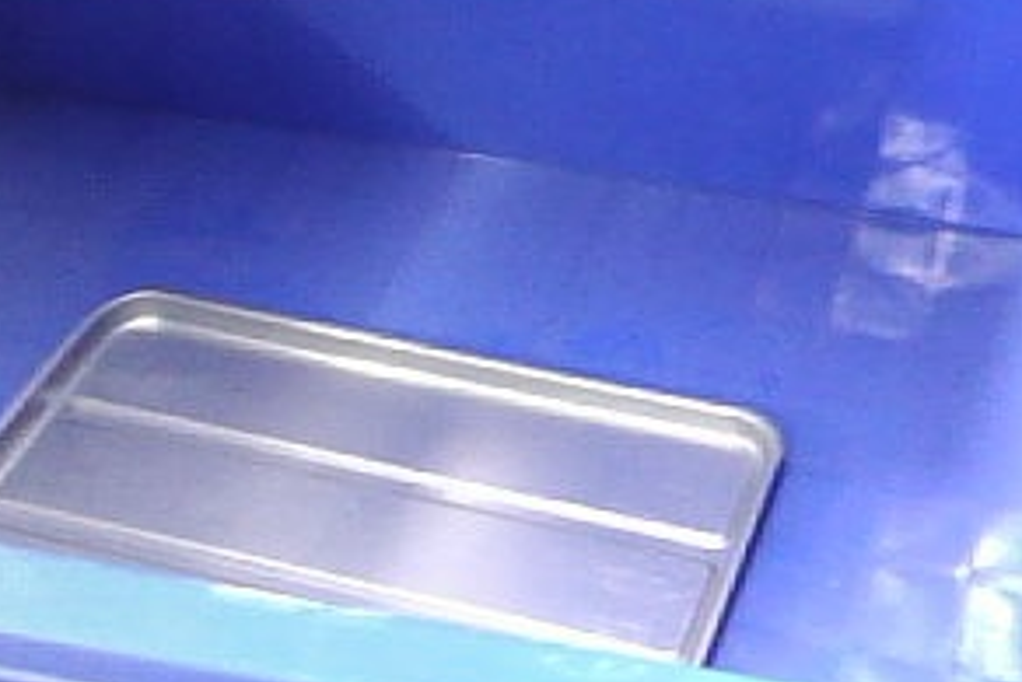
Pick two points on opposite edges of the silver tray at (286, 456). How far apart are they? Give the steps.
Actual span ≈ 23.7 cm
Edge pixels: (14, 406), (747, 542)
Apparent span = sqrt((747 - 14)^2 + (542 - 406)^2) = 746 px
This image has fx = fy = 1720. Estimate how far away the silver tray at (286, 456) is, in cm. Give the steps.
Distance from the camera = focal length * actual span / apparent span = 1720 * 23.7 / 746 = 54.6 cm
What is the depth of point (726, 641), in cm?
48.2
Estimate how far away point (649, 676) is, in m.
0.279
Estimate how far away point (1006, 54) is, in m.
0.545
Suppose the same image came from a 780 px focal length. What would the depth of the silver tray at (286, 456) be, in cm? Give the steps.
Distance from the camera = focal length * actual span / apparent span = 780 * 23.7 / 746 = 24.8 cm
